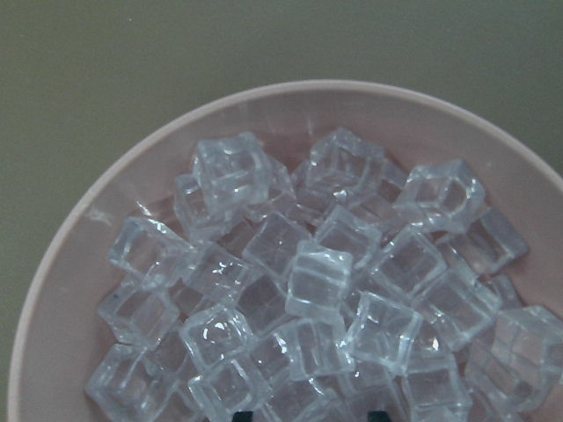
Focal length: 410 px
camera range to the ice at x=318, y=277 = 16.1 centimeters.
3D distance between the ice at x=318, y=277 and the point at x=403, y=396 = 6.1 centimeters.
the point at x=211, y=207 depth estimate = 15.6 centimeters.
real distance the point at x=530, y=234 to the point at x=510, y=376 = 5.5 centimeters.
